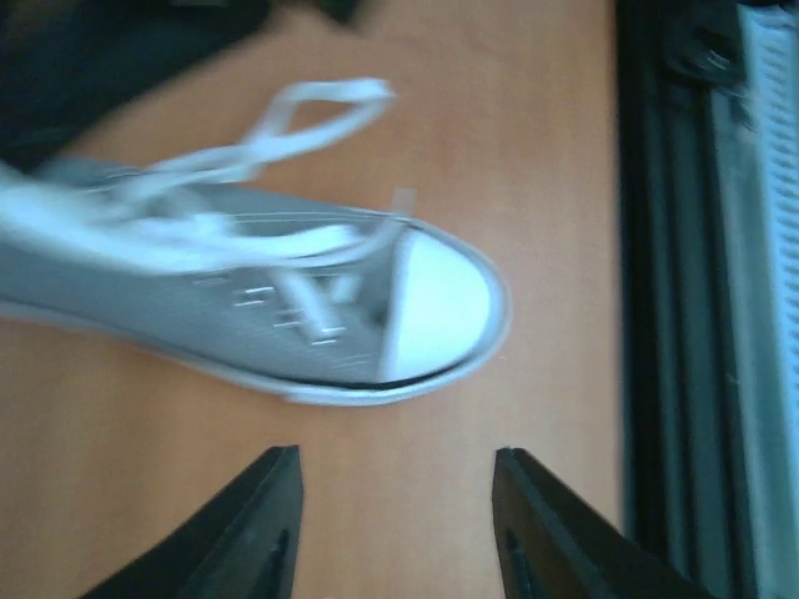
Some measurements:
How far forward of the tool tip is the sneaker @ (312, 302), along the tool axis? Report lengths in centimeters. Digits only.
10.2
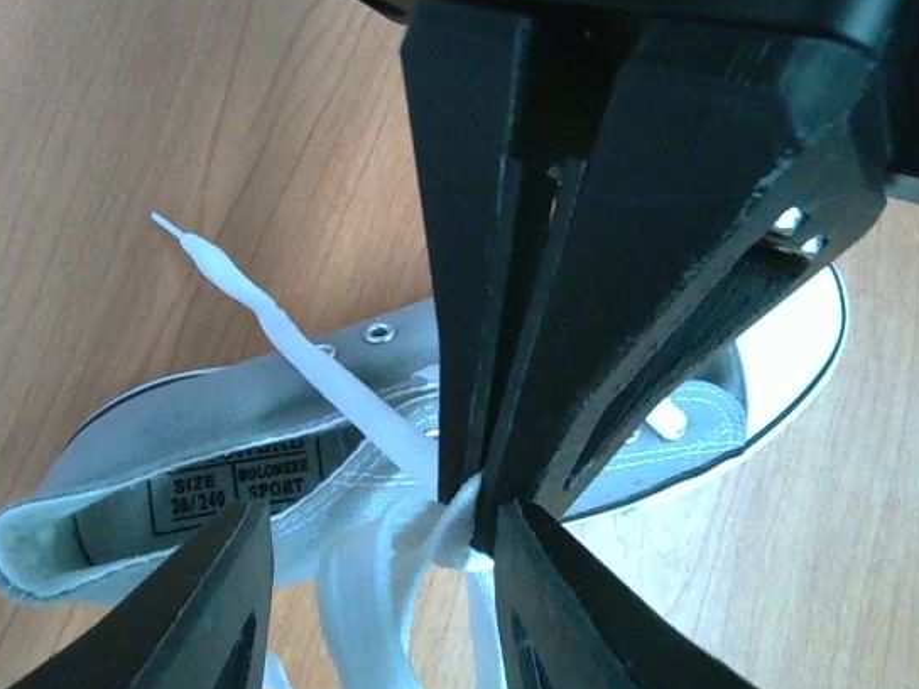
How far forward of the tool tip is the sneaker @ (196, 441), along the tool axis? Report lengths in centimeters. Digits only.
5.8
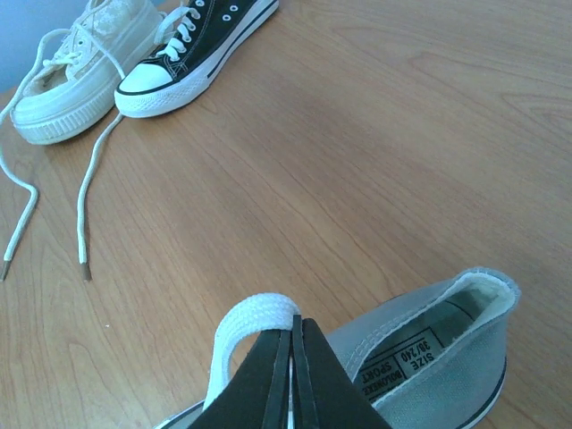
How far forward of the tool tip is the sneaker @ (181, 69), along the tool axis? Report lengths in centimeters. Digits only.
31.4
